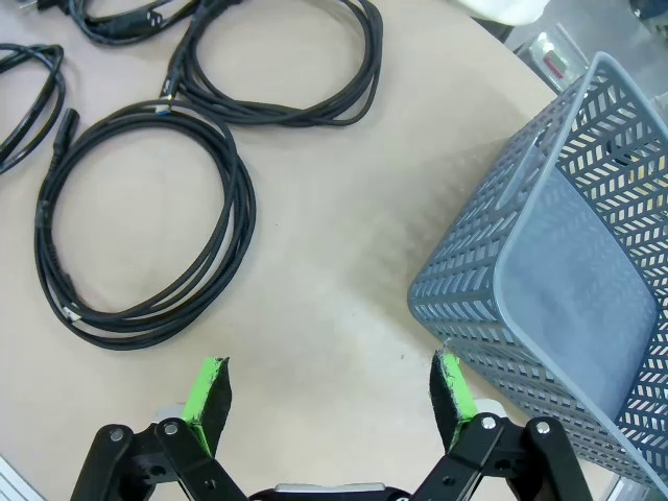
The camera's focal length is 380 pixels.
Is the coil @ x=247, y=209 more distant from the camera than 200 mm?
Yes.
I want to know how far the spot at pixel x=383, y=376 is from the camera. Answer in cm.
25.7 cm.
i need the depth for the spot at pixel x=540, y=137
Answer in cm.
19.6 cm.
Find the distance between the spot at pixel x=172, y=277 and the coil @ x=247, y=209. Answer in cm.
6.9 cm.
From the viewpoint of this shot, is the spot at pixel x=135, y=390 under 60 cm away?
Yes.
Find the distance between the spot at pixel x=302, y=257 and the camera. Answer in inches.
10.1 in.
